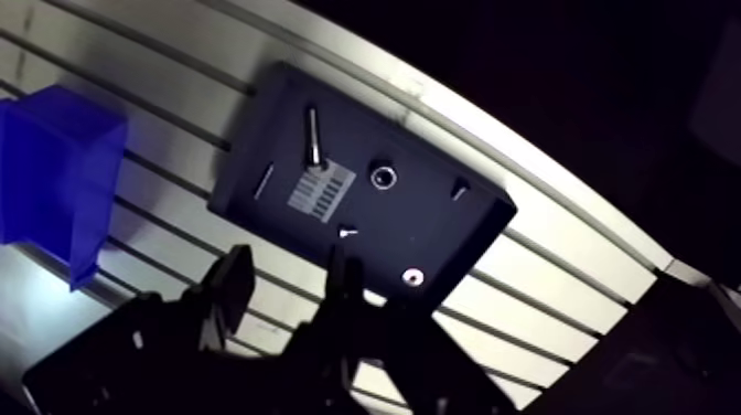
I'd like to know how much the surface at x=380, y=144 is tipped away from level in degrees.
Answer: 0 deg
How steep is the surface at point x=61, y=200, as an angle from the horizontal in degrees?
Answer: 2 deg
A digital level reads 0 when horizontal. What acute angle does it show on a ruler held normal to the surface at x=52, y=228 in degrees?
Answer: 32 deg
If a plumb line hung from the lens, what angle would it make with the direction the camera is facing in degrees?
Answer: 27 deg
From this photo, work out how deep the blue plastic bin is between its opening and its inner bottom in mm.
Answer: 68 mm
